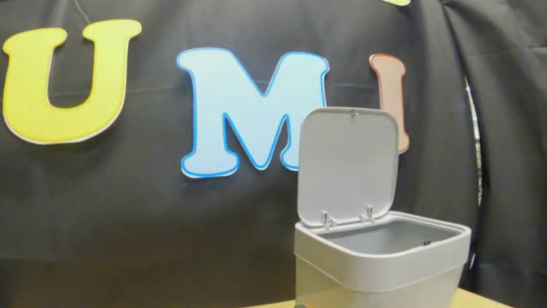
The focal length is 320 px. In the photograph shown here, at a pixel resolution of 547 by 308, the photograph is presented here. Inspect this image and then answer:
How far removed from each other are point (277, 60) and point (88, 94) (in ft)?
1.571

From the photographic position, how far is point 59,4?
590 mm

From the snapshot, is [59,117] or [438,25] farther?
[438,25]

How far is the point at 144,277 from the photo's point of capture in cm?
62.9

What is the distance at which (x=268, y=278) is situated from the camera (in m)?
0.738

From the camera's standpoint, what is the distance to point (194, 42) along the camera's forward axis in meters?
0.712

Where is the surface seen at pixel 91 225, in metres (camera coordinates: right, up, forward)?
(-0.400, -0.179, 0.594)

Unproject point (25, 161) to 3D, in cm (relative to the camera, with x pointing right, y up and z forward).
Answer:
(-55.2, -1.0, 54.6)

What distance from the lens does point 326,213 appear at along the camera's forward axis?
1.727 feet

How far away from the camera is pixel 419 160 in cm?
94.5

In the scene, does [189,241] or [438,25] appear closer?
[189,241]

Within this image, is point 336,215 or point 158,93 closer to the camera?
point 336,215

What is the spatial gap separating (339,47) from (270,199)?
53.2cm

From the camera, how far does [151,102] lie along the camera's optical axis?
2.179 feet

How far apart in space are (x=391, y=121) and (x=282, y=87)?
304 mm

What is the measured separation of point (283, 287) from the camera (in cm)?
75.2

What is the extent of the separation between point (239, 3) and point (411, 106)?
0.629 metres

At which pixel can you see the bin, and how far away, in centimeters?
[380, 276], 32.5 centimeters
